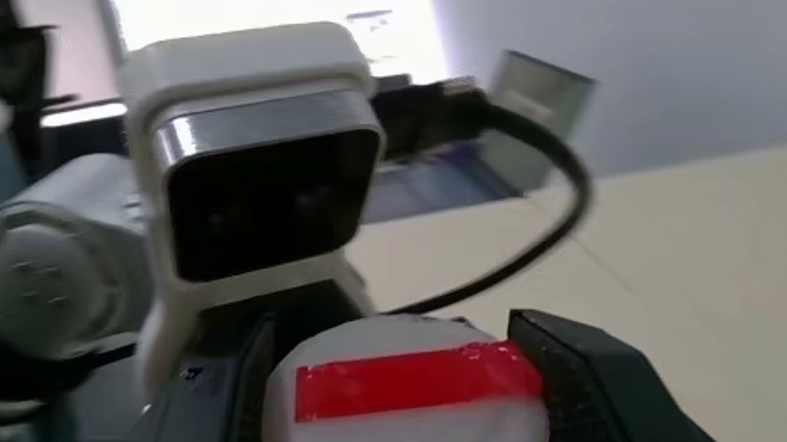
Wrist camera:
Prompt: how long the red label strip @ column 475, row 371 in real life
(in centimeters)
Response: The actual length of the red label strip @ column 475, row 371 is close to 3.0 cm.

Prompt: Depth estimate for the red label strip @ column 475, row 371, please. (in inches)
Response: From the lens, the red label strip @ column 475, row 371 is about 3.2 in away.

